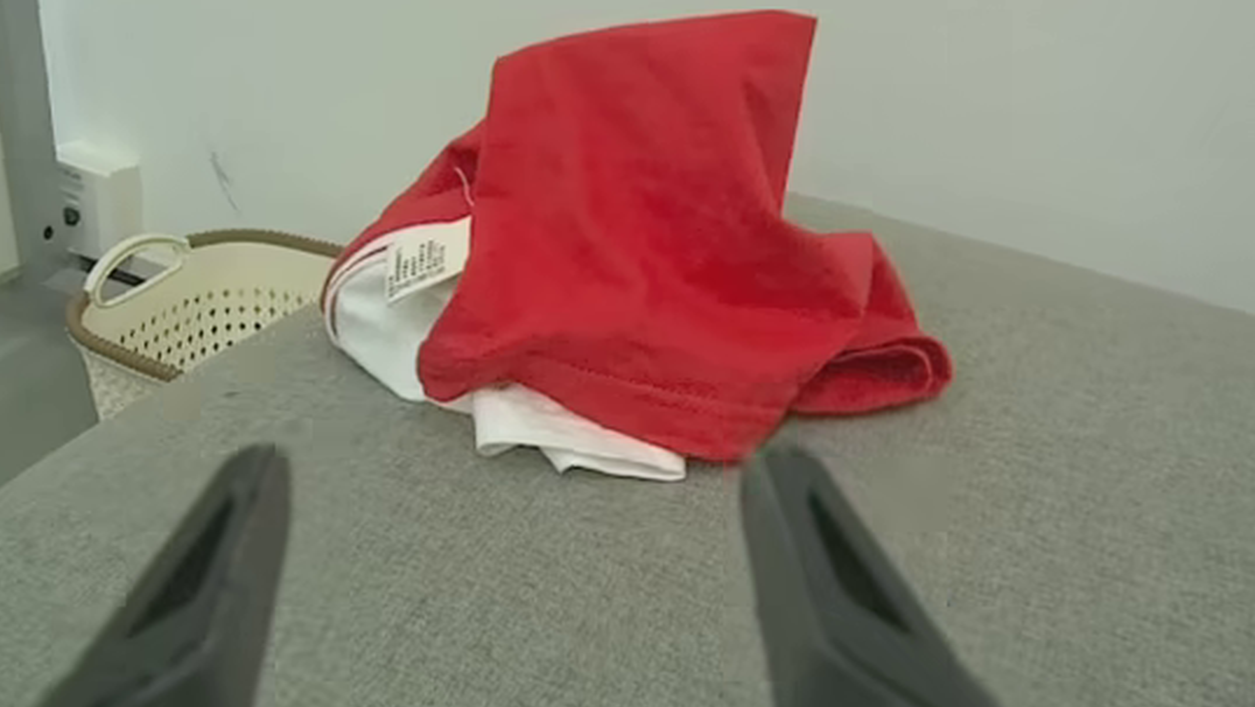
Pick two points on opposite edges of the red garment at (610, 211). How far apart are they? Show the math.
True span: about 13.1 cm
Edge pixels: (543, 44), (709, 457)
Span in the image = sqrt((709 - 543)^2 + (457 - 44)^2) = 445 px
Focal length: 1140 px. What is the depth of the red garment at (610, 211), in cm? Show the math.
Distance from the camera = focal length * true span / span in the image = 1140 * 13.1 / 445 = 33.6 cm
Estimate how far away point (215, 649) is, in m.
0.08
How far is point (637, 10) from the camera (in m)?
0.70
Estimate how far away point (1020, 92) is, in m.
0.61
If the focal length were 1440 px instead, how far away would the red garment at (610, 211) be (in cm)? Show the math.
Distance from the camera = focal length * true span / span in the image = 1440 * 13.1 / 445 = 42.4 cm
